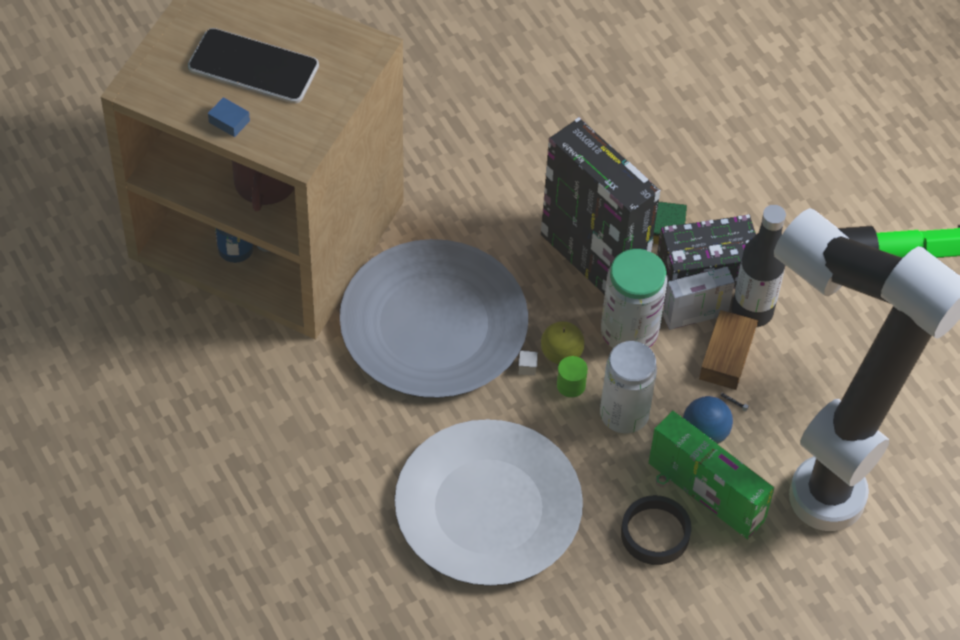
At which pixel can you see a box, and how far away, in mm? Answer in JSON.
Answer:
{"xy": [697, 298], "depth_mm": 3230}

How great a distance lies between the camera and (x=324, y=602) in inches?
119.48

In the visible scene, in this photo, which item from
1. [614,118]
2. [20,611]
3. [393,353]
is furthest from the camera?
[614,118]

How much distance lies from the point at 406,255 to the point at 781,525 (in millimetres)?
654

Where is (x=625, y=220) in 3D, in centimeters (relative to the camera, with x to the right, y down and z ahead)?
(19.4, -13.3, 312.9)

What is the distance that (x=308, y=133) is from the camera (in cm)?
299.2

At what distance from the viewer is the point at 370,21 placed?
356.9 cm

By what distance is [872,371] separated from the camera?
2.907 meters

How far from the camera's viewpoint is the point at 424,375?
10.553 ft

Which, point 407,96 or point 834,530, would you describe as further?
point 407,96

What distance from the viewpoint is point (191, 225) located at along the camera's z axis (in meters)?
3.332

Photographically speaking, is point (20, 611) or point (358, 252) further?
point (358, 252)

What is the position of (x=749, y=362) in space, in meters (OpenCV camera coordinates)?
(0.374, 0.059, 3.253)

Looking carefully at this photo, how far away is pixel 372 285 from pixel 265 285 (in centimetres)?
14.9

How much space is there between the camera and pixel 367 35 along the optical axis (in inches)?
121.38

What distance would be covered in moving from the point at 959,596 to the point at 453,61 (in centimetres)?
110.6

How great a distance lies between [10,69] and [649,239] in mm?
1010

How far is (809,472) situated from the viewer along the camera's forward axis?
3.119 m
